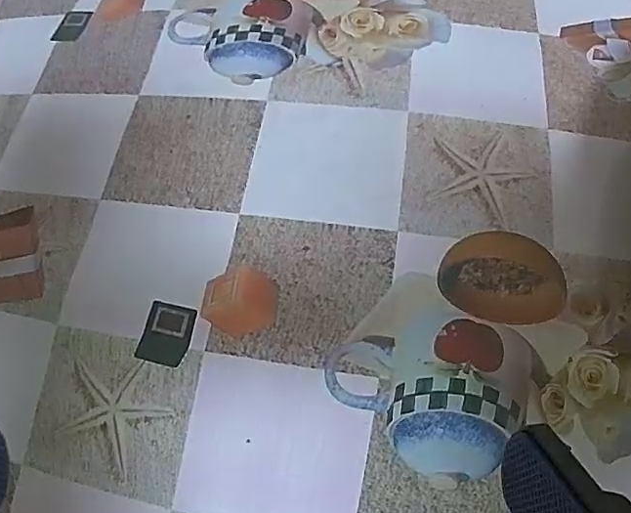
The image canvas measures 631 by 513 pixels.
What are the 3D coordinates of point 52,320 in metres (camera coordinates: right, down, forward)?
(-0.111, 0.028, 0.236)

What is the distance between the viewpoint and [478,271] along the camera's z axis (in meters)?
0.234

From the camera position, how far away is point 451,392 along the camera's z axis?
0.699ft

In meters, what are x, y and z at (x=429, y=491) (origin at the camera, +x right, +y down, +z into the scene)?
(0.042, 0.083, 0.200)

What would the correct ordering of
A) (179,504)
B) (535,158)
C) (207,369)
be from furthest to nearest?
(535,158)
(207,369)
(179,504)

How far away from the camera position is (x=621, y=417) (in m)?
0.204

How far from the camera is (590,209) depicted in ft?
0.794

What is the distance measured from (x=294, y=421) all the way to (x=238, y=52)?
0.184 metres

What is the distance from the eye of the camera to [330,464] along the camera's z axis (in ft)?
0.677

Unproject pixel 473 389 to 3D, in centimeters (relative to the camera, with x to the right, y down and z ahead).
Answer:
(5.9, 4.9, 21.3)

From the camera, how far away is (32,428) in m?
0.218

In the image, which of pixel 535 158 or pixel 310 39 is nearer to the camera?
pixel 535 158

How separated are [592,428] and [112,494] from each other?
0.600 ft

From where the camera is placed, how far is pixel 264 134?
0.269 m

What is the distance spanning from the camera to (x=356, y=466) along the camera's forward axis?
205 millimetres

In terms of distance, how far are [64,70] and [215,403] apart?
203mm

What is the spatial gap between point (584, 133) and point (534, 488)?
204mm

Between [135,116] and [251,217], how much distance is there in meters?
0.086

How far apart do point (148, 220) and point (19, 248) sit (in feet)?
0.214

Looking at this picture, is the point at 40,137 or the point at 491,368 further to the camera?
the point at 40,137

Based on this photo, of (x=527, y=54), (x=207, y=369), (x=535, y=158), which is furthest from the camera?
(x=527, y=54)

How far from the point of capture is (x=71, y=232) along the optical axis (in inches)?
10.03

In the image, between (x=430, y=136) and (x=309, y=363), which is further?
(x=430, y=136)
